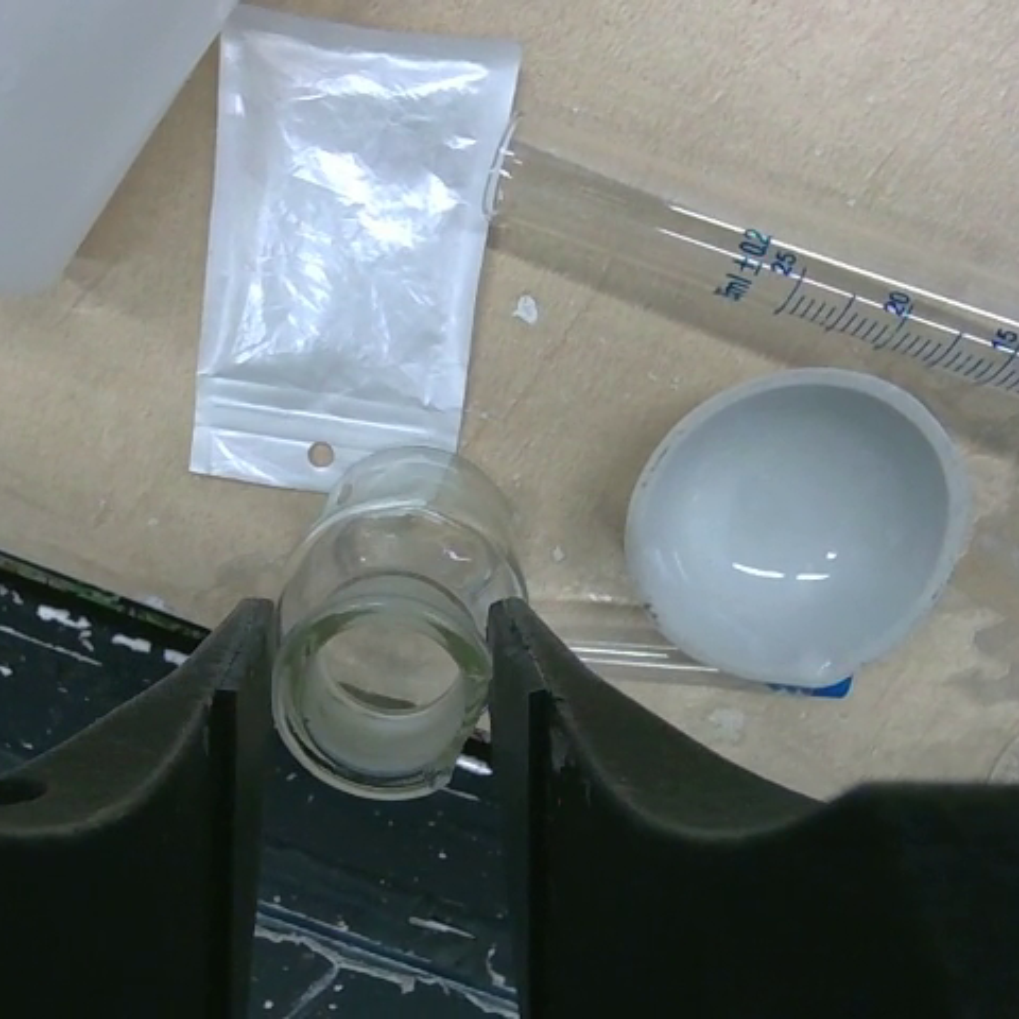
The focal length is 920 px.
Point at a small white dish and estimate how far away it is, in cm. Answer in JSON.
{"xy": [799, 510], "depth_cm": 18.7}
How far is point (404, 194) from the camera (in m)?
0.187
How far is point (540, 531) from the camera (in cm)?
20.8
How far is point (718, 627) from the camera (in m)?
0.192
